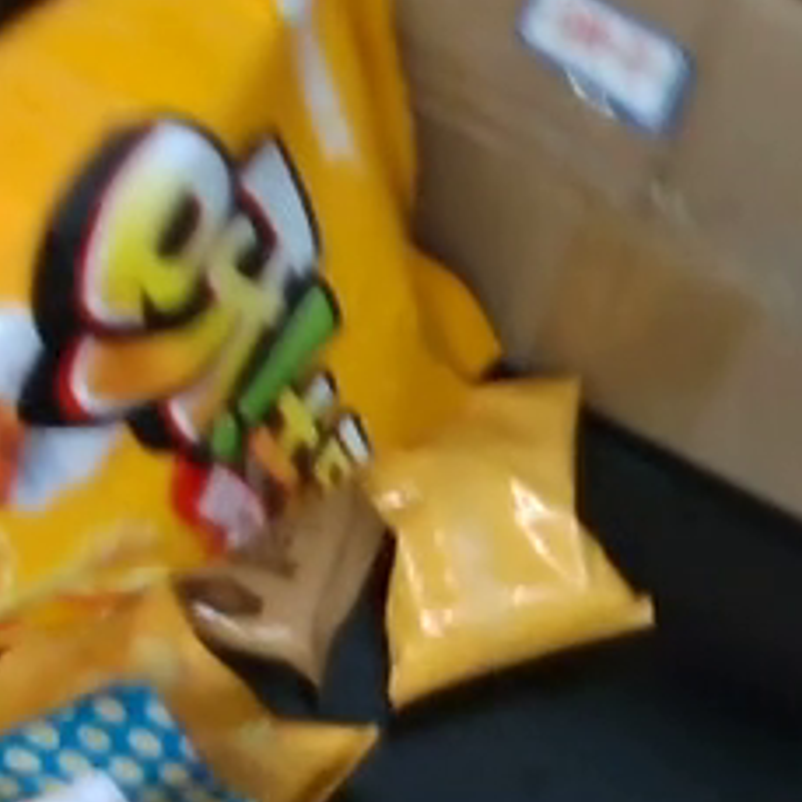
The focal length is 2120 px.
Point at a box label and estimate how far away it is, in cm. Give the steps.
Location: (607, 43)
Edges: (521, 5), (686, 104)
Span in pixels = √((686 - 521)² + (104 - 5)²) = 192 px
True span ≈ 4.2 cm
Depth = focal length × true span / span in pixels = 2120 × 4.2 / 192 = 46.4 cm
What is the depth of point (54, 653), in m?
0.505
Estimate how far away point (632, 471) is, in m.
0.603
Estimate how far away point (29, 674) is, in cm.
50.2
